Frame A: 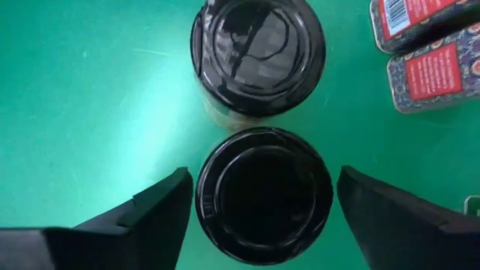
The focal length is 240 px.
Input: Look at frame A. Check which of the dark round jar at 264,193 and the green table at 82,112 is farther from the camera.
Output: green table
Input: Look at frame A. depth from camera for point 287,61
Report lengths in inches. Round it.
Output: 3
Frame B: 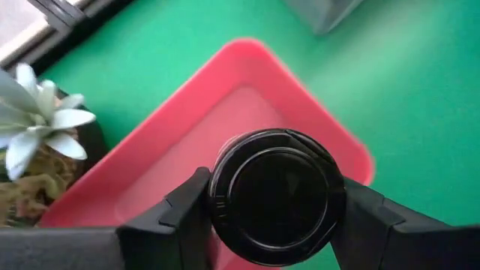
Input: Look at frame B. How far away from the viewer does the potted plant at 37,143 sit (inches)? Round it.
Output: 5
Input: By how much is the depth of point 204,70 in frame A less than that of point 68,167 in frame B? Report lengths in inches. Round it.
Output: 3
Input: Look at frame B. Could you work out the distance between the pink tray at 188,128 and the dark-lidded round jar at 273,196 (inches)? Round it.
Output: 6
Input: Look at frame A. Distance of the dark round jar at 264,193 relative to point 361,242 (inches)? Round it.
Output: 2
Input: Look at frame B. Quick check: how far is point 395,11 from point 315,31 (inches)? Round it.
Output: 3
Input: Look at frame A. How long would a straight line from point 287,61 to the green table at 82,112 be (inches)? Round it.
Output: 6
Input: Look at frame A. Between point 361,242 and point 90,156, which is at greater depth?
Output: point 90,156
